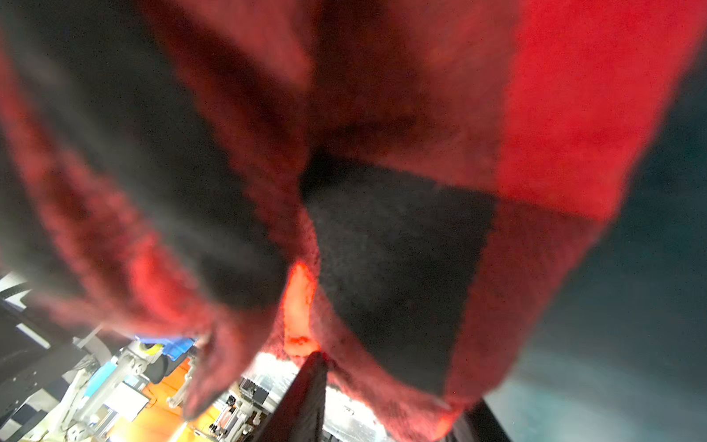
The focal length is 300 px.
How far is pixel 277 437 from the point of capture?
7.2 cm

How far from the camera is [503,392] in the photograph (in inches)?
3.70

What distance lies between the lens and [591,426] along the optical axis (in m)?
0.084

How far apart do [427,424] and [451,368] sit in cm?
2.1

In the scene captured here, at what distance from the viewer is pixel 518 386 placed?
0.087m

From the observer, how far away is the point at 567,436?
0.315 ft

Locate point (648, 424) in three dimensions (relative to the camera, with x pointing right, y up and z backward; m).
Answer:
(0.070, -0.045, -0.069)

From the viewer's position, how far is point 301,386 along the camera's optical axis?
0.285ft

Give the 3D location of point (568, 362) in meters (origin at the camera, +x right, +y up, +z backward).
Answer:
(0.050, -0.030, -0.068)

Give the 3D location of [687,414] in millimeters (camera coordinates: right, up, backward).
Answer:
(69, -38, -60)

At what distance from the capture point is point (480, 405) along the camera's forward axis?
0.255 feet

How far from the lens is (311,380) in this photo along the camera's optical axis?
0.089 metres

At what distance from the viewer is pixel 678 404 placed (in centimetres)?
5.9
